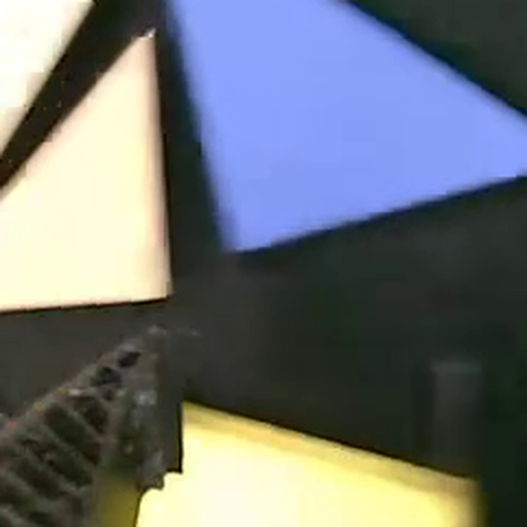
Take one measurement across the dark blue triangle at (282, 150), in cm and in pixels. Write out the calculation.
Actual size ≈ 3.9 cm
Endpoints: (221, 246), (369, 16)
Apparent size = sqrt((369 - 221)^2 + (246 - 16)^2) = 274 px
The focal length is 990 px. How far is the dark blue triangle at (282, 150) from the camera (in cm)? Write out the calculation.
Depth = focal length * actual size / apparent size = 990 * 3.9 / 274 = 14.1 cm
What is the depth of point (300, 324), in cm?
14.8
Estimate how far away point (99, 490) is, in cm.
10.2
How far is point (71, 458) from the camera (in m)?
0.106
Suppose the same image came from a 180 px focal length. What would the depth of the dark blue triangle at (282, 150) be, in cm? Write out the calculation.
Depth = focal length * actual size / apparent size = 180 * 3.9 / 274 = 2.6 cm
